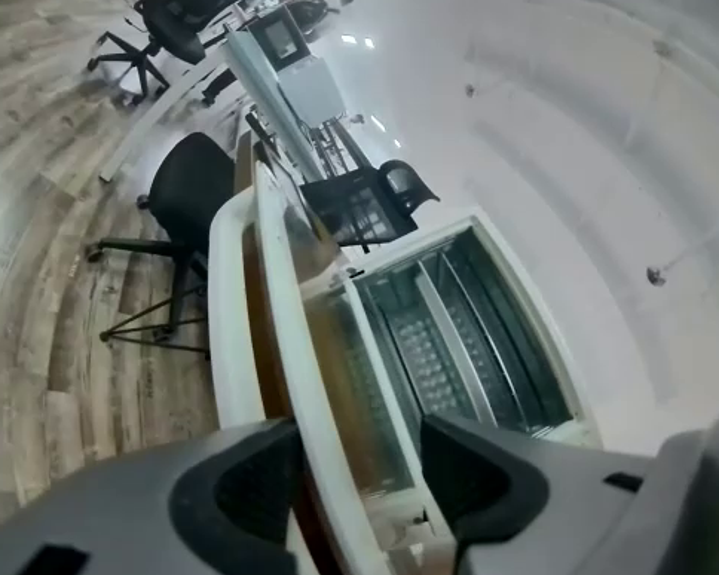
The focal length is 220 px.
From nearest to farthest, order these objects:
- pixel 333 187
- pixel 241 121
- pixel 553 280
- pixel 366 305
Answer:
pixel 366 305 → pixel 333 187 → pixel 241 121 → pixel 553 280

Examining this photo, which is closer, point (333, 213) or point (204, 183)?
point (204, 183)

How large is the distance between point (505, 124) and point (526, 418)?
434.0cm

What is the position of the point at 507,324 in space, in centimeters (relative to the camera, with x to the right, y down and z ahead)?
(22.5, 5.3, 30.0)

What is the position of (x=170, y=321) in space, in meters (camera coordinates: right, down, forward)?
(-0.715, 0.114, 0.690)

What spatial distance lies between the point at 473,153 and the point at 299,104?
14.566 ft

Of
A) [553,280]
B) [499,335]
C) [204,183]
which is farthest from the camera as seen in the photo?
[553,280]

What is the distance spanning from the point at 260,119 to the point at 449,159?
15.246 ft

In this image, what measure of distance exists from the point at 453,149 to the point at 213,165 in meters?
4.809

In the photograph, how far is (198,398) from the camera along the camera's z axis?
0.682 metres

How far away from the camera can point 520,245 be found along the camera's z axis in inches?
153.37

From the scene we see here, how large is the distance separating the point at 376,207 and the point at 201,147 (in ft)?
2.214

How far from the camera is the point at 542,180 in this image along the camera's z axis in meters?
2.712

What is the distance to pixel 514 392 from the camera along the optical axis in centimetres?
25.1

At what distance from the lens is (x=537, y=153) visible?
2.567 m

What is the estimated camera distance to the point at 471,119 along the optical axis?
11.365 ft

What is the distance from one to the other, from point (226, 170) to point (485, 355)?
95.6 cm

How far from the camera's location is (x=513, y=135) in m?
2.812

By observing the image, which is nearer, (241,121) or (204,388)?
(204,388)

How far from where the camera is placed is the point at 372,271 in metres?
0.355

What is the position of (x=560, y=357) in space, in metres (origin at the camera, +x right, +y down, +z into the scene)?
(0.256, 0.083, 0.218)

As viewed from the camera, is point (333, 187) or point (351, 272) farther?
point (333, 187)

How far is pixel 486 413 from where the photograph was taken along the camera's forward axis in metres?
0.242
